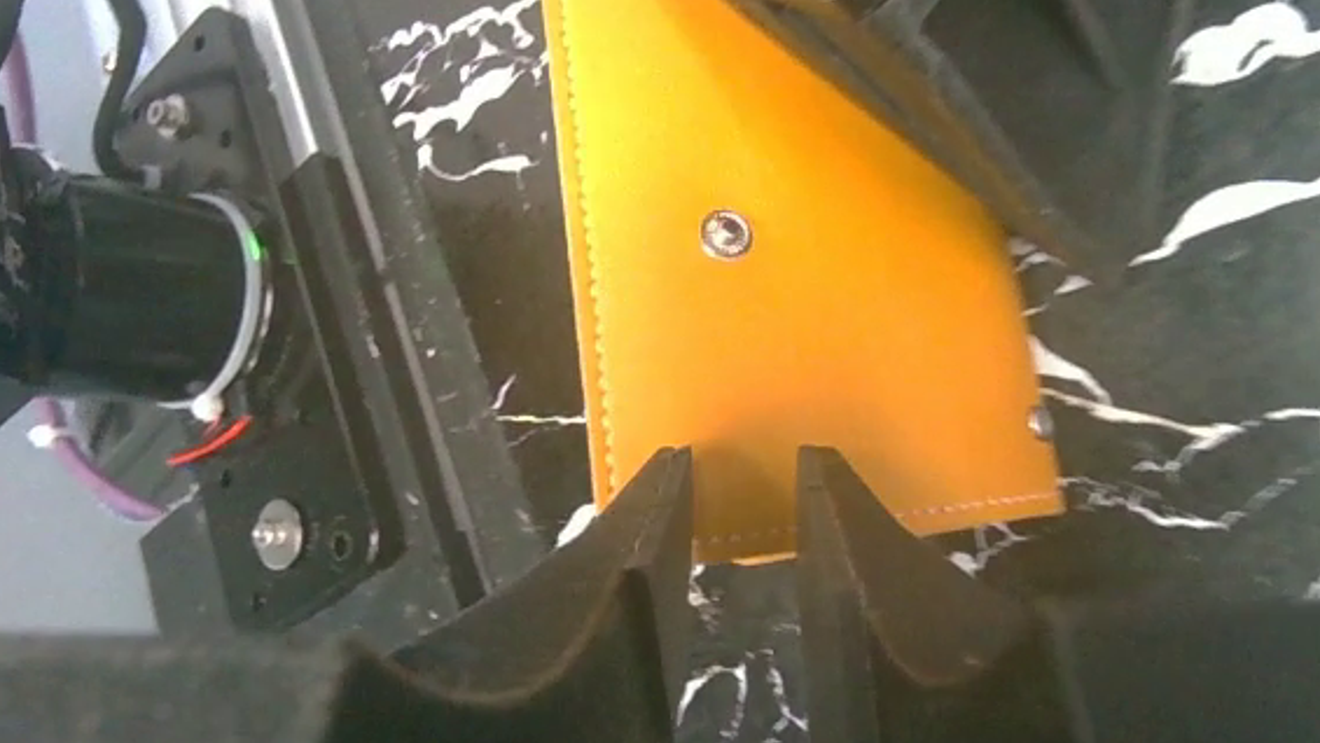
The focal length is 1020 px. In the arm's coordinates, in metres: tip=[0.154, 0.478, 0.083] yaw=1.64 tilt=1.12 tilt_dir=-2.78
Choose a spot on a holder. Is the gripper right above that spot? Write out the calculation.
Holder: at (793, 304)
Going straight down, the gripper lands at: (779, 469)
Error right in the image ≈ 0.000 m
Error up in the image ≈ 0.028 m
Image right, in the arm's axes = (cos(yaw), sin(yaw)) = (cos(1.64), sin(1.64)) = (-0.069, 0.998)
Image up, in the arm's axes = (-sin(yaw), cos(yaw)) = (-0.998, -0.069)
Move = error right · image right + error up · image up = 0.000 · (-0.069, 0.998) + 0.028 · (-0.998, -0.069) = (-0.028, -0.002) m
New position = tip + move = (0.154, 0.478) + (-0.028, -0.002) = (0.126, 0.476) m
Distance to move = √((-0.028)² + (-0.002)²) = 0.028 m
Lined up (within 0.02 m)? 0.028 ≥ 0.02, so no
